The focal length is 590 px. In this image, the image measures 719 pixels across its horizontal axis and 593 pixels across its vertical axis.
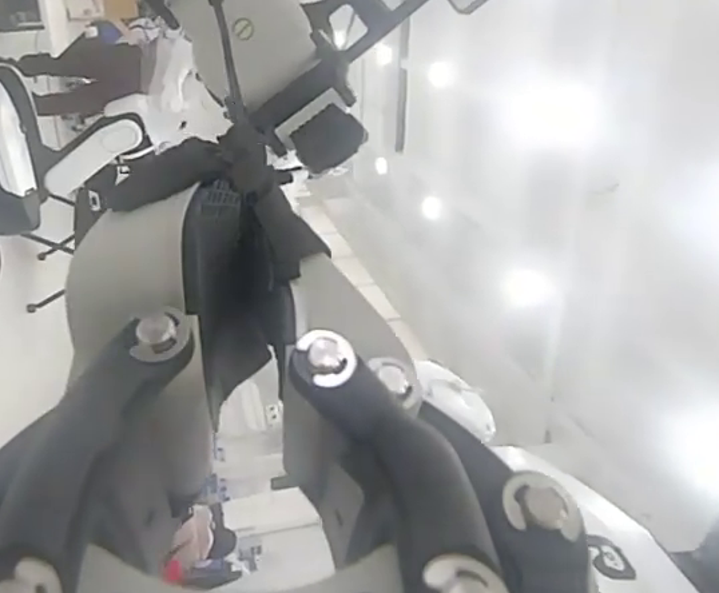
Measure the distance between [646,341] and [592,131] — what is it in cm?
161.0

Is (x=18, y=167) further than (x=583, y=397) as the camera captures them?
No

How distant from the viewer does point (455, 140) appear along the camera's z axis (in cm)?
619.6

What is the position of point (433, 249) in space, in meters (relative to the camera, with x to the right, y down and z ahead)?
(0.740, -0.576, 6.730)

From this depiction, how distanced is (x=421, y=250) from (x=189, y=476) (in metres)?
6.886

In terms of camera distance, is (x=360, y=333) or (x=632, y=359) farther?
(x=632, y=359)

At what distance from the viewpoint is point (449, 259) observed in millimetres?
6567

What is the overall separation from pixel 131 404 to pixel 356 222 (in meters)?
7.573

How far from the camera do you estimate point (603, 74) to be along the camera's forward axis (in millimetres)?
4735

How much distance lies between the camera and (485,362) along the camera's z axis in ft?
20.534

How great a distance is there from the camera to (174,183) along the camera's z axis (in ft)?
0.391

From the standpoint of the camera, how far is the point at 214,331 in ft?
0.369

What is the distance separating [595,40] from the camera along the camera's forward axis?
4.731 meters

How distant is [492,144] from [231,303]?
19.597ft

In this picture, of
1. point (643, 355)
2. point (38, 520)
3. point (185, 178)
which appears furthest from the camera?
point (643, 355)

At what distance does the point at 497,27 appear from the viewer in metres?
5.482

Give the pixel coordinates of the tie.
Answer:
[229, 70]

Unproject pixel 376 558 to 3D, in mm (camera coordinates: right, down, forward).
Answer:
(1, 28, 72)
